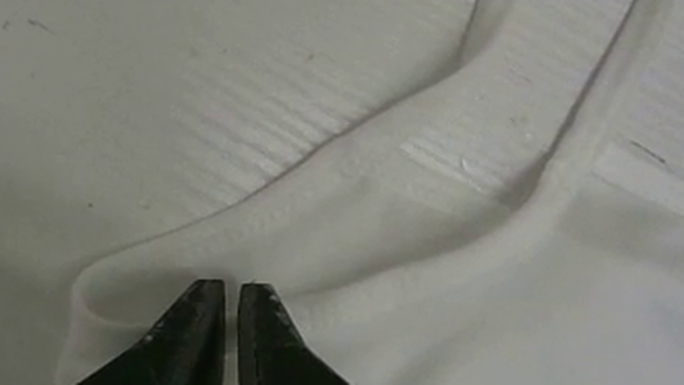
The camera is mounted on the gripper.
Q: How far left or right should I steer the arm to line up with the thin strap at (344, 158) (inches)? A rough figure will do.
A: 1 inch to the right.
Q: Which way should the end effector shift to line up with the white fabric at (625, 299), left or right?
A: right
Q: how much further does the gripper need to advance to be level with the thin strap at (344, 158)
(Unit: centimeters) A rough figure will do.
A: 3 centimeters.
